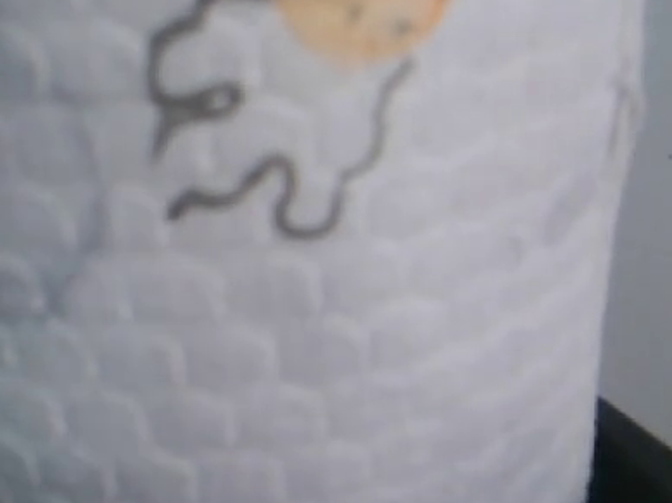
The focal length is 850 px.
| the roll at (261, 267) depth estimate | 6.2 cm |
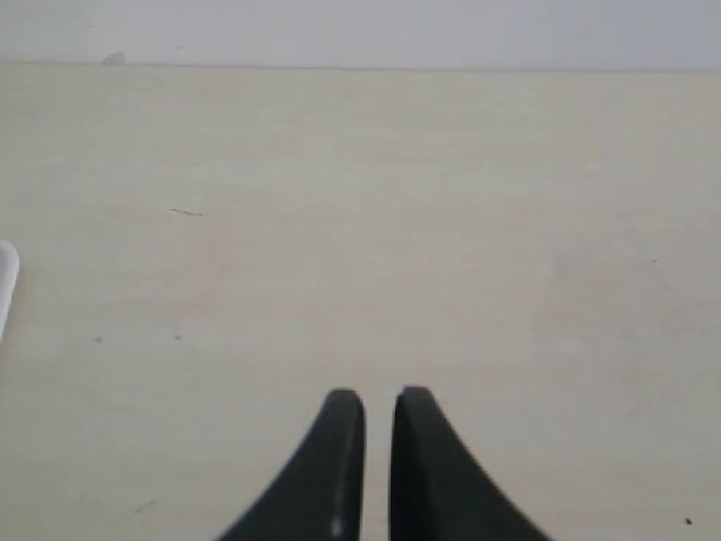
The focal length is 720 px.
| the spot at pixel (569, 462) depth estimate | 31.8 cm |
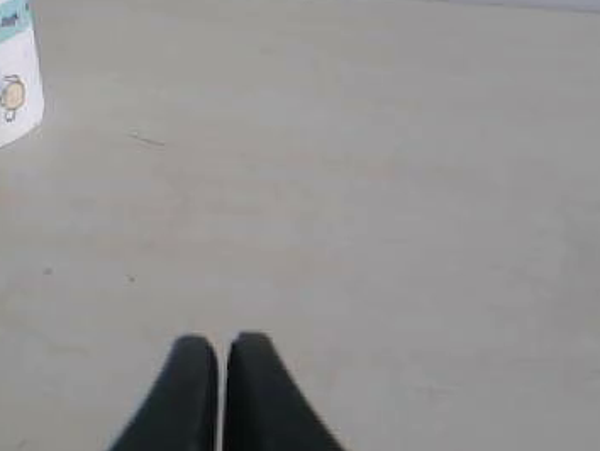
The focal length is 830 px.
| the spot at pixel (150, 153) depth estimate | 46.3 cm |
